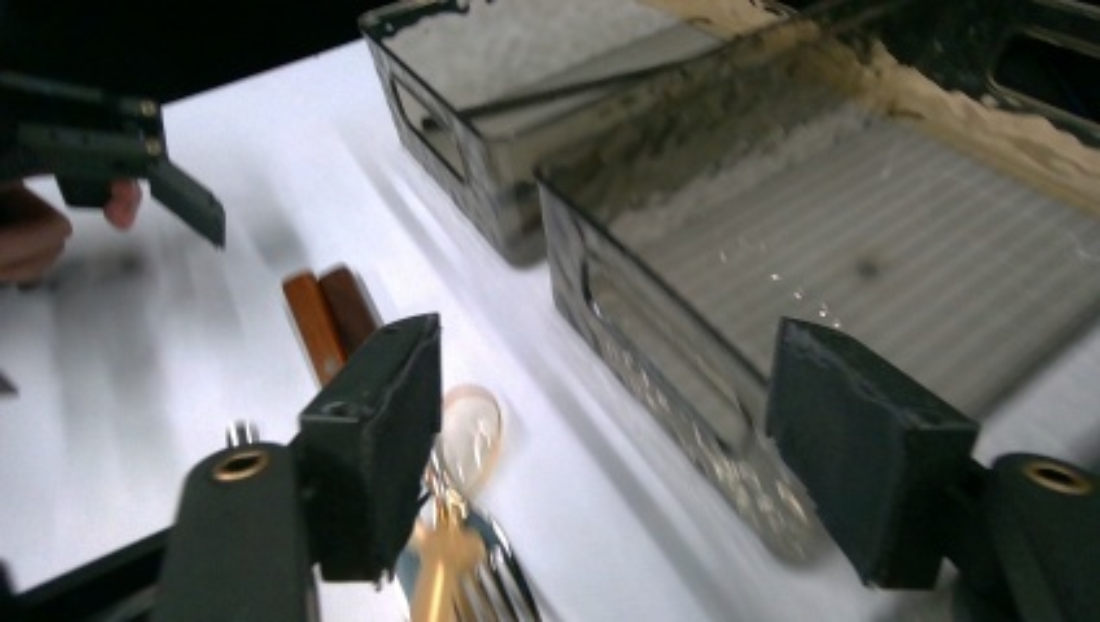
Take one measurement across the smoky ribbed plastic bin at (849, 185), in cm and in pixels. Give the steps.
Physical size ≈ 18.5 cm
Edge pixels: (742, 41), (1001, 401)
Apparent size = √((1001 - 742)² + (401 - 41)²) = 443 px
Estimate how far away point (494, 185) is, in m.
0.244
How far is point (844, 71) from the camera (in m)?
0.284
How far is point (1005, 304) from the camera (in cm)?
24.1
